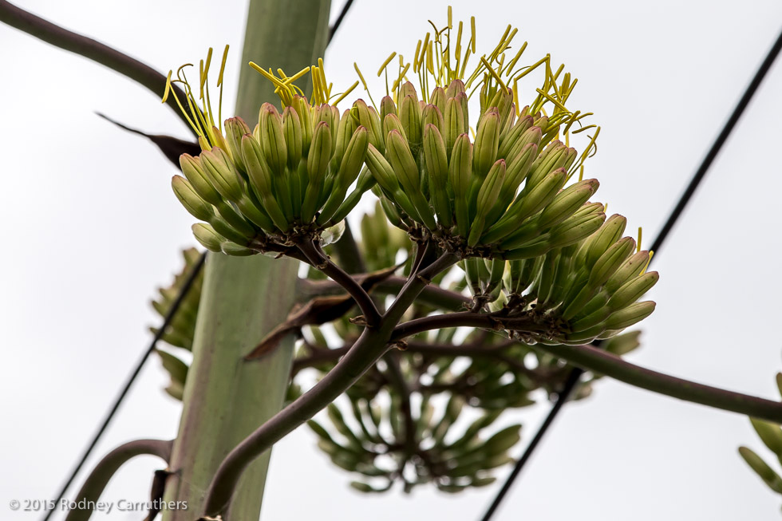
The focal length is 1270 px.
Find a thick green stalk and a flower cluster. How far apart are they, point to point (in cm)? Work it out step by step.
Thick green stalk: at (316, 395), depth ≈ 87.2 cm
Flower cluster: at (272, 169), depth ≈ 84.4 cm
Difference in the image plane ≈ 15.5 cm
Depth difference = 87.2 − 84.4 = 2.8 cm
Total distance = √(difference in the image plane² + depth difference²) = √(15.5² + 2.8²) = 15.8 cm
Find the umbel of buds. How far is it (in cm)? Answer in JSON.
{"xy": [488, 163], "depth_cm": 82.9}
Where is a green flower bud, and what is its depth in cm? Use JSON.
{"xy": [438, 172], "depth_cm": 82.8}
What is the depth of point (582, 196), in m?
0.823
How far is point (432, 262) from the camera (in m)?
0.855
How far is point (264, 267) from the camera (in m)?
1.136
